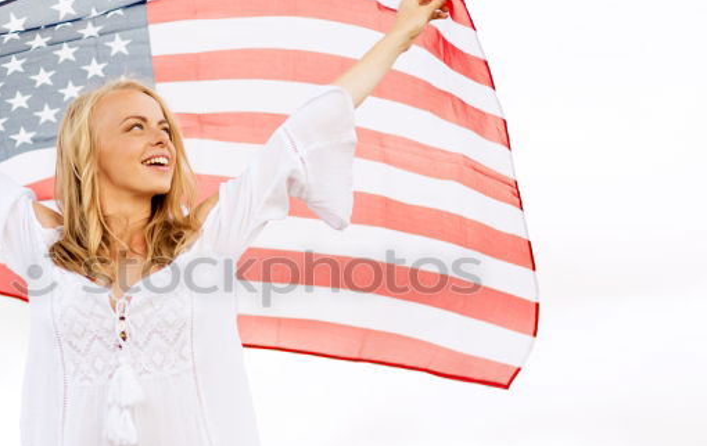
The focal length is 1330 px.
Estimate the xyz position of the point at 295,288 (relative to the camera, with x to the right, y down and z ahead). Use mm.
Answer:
(-221, 253, 5102)

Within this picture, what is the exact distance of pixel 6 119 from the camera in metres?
5.07

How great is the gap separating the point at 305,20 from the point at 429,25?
49 centimetres

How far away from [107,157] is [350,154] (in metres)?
0.65

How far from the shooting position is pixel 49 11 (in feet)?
16.7

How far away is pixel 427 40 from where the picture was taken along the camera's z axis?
17.6 ft

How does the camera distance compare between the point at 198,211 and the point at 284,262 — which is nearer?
the point at 198,211

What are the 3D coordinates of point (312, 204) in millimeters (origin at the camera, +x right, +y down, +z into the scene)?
(-111, -51, 3590)

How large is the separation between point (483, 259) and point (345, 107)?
179cm

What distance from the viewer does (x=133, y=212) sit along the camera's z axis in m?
3.48

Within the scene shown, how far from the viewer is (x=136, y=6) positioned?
521 cm

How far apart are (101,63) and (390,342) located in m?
1.57

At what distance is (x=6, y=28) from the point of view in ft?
16.7

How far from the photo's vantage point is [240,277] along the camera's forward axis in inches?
198

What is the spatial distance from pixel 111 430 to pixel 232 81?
2492mm

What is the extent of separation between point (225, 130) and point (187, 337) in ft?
7.06

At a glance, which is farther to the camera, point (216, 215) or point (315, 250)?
point (315, 250)

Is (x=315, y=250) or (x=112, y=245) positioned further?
(x=315, y=250)

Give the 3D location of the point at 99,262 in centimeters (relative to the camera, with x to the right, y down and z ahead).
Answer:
(-65, 10, 334)

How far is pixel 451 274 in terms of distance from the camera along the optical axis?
17.0 ft

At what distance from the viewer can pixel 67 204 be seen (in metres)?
3.45
